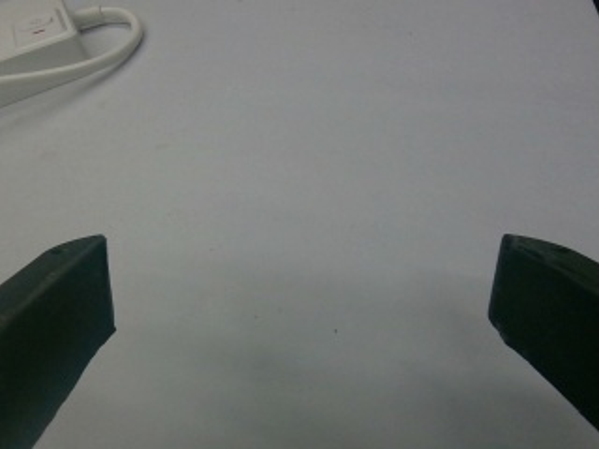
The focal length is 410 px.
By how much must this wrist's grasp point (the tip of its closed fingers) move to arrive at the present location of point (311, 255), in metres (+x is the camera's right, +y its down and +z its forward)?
(0.006, 0.004, 0.032)

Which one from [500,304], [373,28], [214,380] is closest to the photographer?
[500,304]

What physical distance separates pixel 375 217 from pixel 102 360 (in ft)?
0.346

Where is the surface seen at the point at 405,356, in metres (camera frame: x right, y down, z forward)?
(0.030, 0.038, 0.121)

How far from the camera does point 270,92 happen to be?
208 mm

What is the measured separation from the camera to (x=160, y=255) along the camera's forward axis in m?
0.148

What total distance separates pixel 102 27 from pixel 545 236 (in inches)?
11.60

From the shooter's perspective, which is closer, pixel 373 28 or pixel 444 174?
pixel 444 174

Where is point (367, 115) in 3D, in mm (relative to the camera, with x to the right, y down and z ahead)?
(31, -51, 191)

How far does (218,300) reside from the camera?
135mm

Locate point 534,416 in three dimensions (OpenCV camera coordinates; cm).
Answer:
(6.0, 4.9, 11.0)

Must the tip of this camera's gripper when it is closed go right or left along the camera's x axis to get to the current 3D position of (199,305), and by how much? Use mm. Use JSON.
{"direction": "left", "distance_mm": 32}

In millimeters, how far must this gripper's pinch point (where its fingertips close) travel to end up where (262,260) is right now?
34

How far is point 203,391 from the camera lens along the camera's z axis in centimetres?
11.7

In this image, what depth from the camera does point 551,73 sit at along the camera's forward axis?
20.1 cm

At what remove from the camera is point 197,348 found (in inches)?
4.92

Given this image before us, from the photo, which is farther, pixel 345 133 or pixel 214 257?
pixel 345 133

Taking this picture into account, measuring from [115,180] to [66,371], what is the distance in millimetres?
120

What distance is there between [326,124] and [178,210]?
3.08 inches

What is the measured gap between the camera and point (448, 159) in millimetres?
170

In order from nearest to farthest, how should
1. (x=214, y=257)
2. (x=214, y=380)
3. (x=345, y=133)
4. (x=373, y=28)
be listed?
(x=214, y=380) → (x=214, y=257) → (x=345, y=133) → (x=373, y=28)

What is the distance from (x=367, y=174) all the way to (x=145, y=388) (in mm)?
112

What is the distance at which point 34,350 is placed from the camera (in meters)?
0.062

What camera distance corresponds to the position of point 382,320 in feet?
0.420

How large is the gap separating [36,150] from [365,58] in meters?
0.177

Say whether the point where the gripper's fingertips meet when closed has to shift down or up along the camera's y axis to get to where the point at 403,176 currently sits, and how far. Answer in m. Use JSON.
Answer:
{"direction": "up", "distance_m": 0.025}
